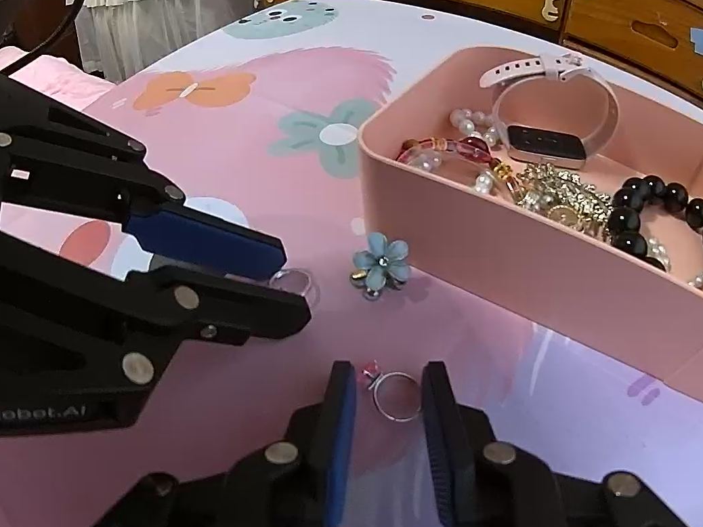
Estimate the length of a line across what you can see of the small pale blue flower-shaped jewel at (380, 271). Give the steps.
Real size ~ 2.2 cm
Edges: (378, 296), (384, 235)
Size in pixels = sqrt((384 - 378)**2 + (296 - 235)**2) = 61 px
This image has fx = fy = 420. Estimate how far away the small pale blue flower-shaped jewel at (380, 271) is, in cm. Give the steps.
Depth = focal length * real size / size in pixels = 420 * 2.2 / 61 = 15.1 cm
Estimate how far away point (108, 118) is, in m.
0.250
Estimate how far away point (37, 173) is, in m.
0.087
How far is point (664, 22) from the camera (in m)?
0.508
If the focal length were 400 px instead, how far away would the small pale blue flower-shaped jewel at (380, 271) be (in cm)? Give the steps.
Depth = focal length * real size / size in pixels = 400 * 2.2 / 61 = 14.4 cm
